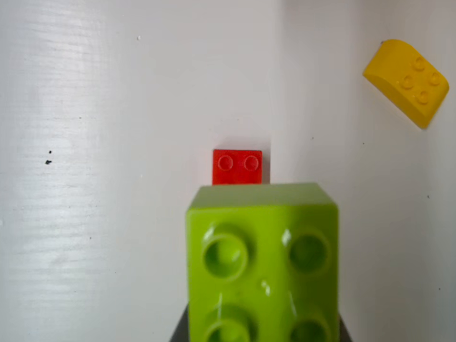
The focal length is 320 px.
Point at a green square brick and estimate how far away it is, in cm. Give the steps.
Pixel: (260, 231)
Opposite edges: (188, 277), (337, 274)
Span in the image = √((337 − 188)² + (277 − 274)²) = 149 px
Physical span ≈ 3.1 cm
Distance = focal length × physical span ÷ span in the image = 320 × 3.1 ÷ 149 = 6.7 cm
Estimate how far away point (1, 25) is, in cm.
19.4
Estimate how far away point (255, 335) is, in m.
0.07
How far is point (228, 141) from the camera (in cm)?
22.1
